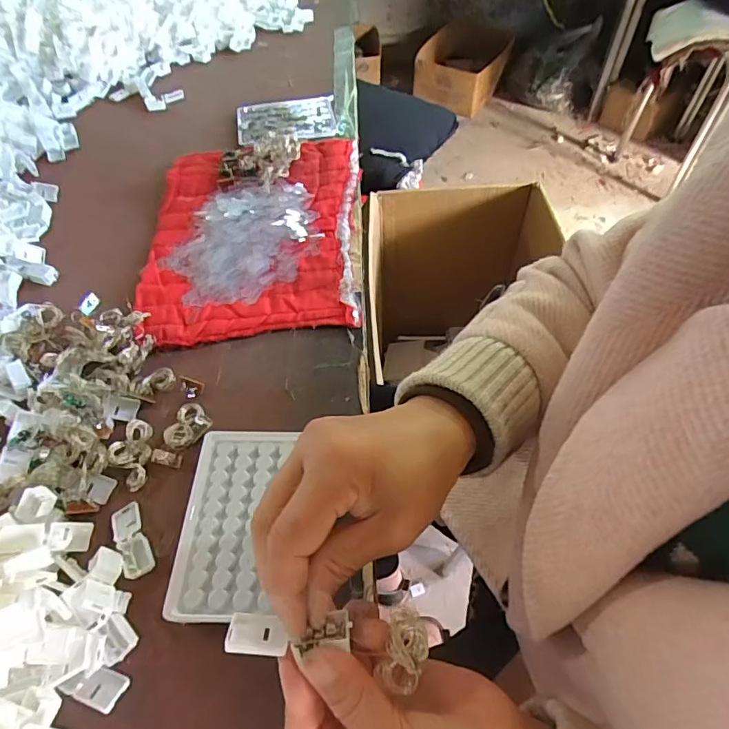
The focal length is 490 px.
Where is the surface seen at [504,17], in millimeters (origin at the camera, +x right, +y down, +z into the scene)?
(649, -1615, 2290)

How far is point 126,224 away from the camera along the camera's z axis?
0.592 m

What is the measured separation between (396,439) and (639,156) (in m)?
1.983

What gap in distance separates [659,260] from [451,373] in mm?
112

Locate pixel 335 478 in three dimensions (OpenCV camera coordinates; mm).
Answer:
(-12, 49, 211)

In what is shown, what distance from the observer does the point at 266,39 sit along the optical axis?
33.72 inches

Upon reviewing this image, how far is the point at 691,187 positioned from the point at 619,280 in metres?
0.045

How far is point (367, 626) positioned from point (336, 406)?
0.685ft

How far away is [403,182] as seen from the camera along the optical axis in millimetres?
965

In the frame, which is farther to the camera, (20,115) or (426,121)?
(426,121)

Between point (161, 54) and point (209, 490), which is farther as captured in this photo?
point (161, 54)

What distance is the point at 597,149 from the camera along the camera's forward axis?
1.820m

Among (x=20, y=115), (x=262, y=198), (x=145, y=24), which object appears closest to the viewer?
(x=262, y=198)

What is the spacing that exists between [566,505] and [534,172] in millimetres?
1824

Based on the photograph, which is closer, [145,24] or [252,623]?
[252,623]

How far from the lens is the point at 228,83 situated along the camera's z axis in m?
0.757

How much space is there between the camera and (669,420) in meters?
0.184

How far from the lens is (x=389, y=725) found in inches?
8.12

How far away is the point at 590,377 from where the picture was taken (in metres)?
0.243

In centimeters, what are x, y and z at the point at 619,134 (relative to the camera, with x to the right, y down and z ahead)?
(94.8, -85.6, 182.6)

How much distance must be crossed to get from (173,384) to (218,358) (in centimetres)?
4.5

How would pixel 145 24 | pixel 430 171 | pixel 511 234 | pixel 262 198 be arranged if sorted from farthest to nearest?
1. pixel 430 171
2. pixel 511 234
3. pixel 145 24
4. pixel 262 198

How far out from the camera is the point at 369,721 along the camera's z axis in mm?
206
